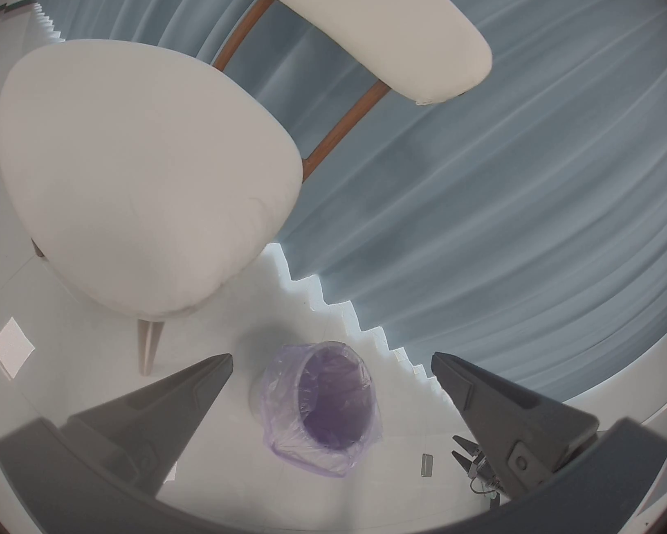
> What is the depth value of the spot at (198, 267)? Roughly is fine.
0.12 m
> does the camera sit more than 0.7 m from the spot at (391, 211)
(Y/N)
N
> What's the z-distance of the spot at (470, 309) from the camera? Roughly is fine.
0.73 m
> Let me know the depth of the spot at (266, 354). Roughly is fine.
0.56 m
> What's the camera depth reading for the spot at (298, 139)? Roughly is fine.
0.51 m
